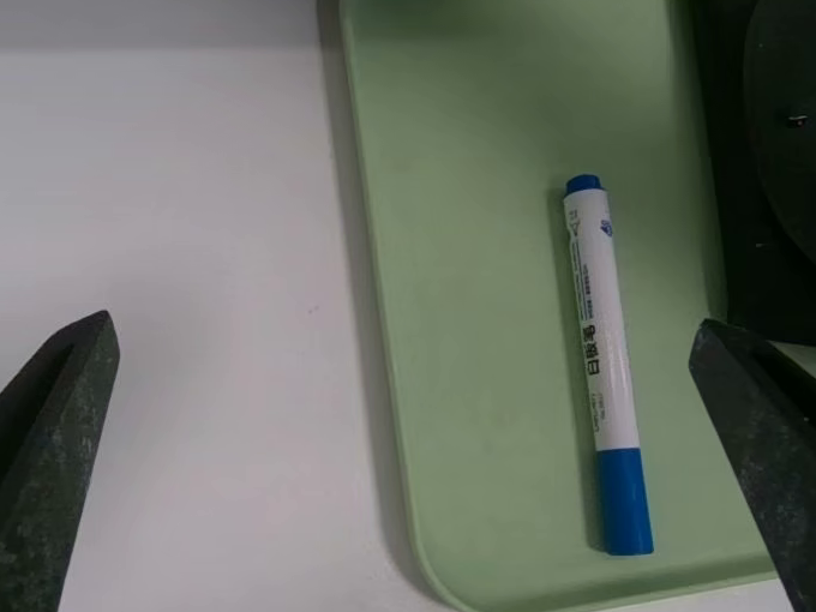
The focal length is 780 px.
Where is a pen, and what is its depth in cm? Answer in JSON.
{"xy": [597, 282], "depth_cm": 29.0}
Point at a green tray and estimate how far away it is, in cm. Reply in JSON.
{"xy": [516, 36], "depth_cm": 32.4}
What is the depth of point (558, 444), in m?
0.290
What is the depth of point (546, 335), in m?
0.298
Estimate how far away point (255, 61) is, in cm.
30.0
